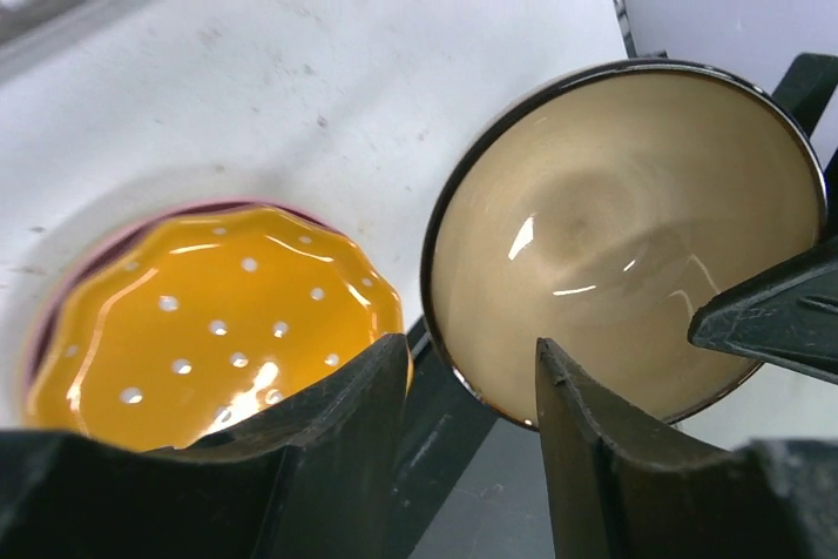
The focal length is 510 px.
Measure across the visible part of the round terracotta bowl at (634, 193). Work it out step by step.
Actual span: about 13.3 cm
Edge pixels: (529, 427), (700, 65)
Apparent span = sqrt((700 - 529)^2 + (427 - 65)^2) = 400 px
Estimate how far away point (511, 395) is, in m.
0.187
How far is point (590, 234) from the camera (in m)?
0.202
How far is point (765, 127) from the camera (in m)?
0.157
